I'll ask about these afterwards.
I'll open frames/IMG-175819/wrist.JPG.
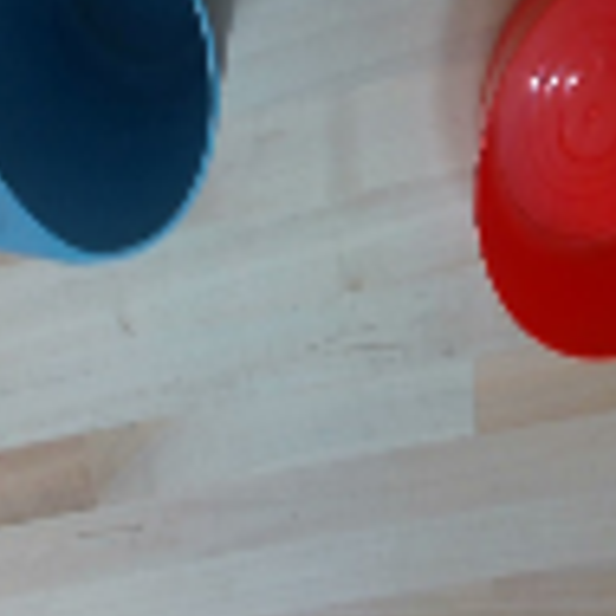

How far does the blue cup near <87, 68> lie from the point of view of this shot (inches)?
13.1 in
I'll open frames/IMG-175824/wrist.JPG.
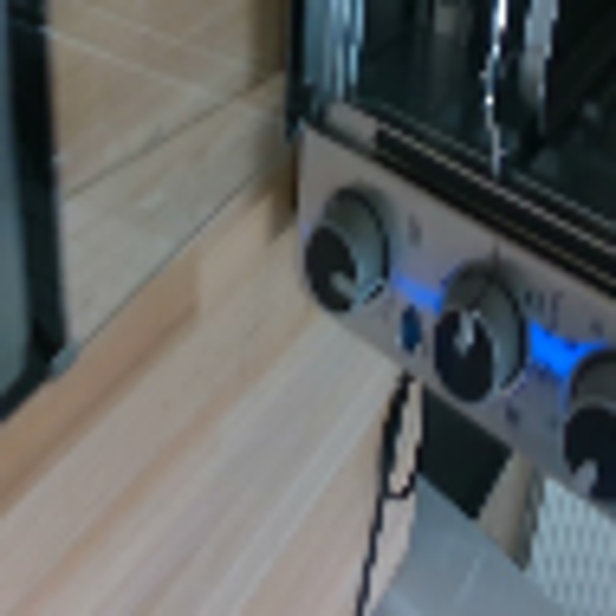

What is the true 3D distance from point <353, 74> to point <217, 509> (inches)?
7.8 in
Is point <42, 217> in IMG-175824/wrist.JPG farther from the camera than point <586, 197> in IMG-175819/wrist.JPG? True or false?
false
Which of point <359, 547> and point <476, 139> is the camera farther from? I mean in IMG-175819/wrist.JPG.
point <359, 547>
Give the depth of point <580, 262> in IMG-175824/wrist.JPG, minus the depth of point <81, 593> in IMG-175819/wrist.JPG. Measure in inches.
-4.9 in
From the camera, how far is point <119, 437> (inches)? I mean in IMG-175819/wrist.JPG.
16.2 in
